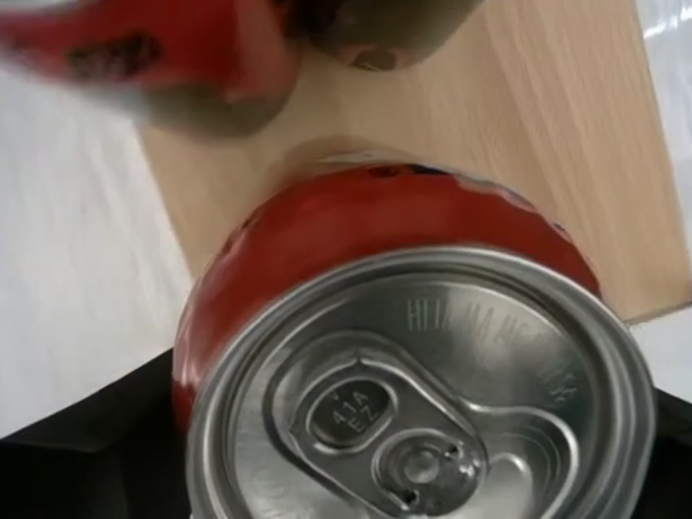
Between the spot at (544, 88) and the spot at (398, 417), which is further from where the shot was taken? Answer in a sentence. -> Between the spot at (544, 88) and the spot at (398, 417), the one that lies farther from the camera is the spot at (544, 88).
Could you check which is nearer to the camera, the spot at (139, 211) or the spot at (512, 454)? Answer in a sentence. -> The spot at (139, 211) and the spot at (512, 454) differ in depth, and the closer of them is the spot at (512, 454).
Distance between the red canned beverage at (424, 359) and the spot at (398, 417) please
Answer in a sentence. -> Measured point to point, the red canned beverage at (424, 359) and the spot at (398, 417) are 8 mm apart.
